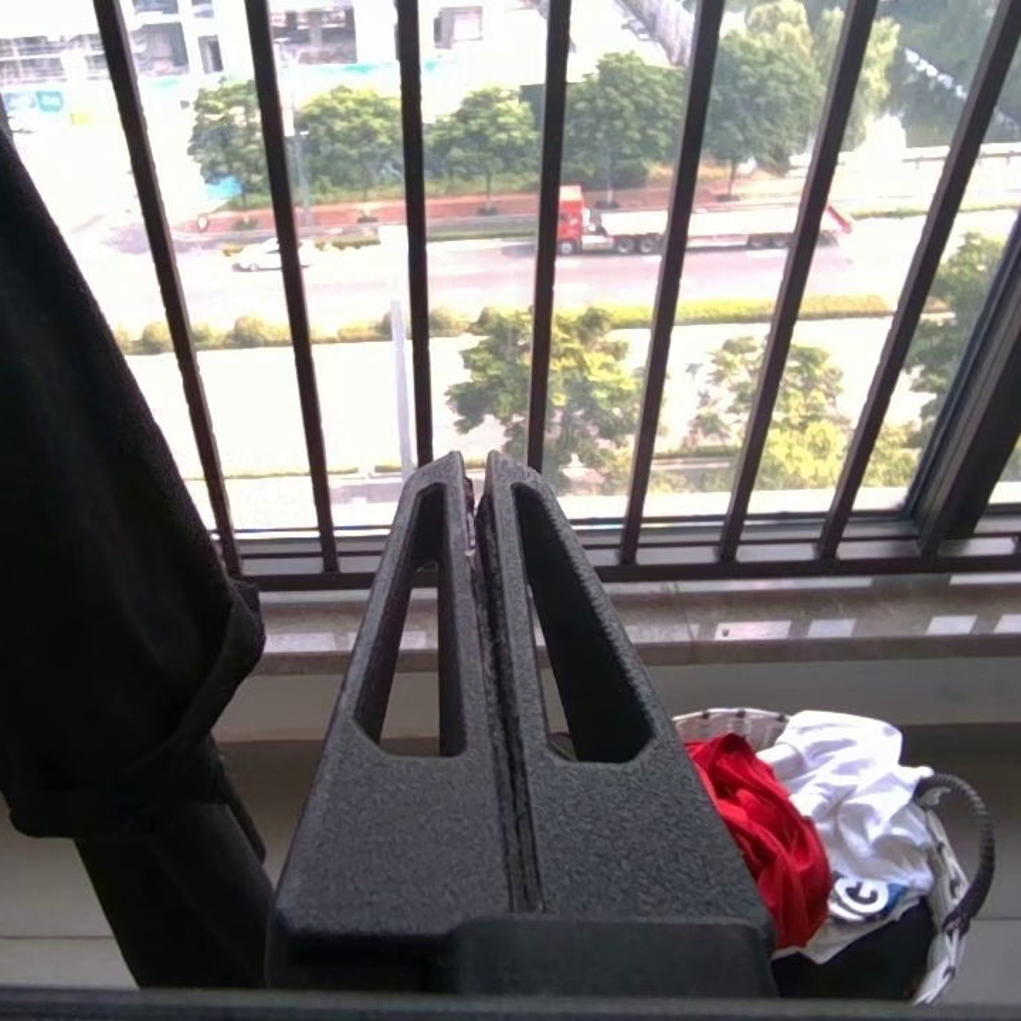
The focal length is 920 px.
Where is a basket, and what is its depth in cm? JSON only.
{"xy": [960, 891], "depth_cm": 81.9}
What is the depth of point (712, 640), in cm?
113.2
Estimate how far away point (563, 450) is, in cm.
109.2
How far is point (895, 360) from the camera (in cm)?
97.7
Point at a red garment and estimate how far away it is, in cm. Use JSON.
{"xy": [770, 831], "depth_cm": 80.8}
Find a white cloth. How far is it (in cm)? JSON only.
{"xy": [834, 756], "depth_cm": 90.9}
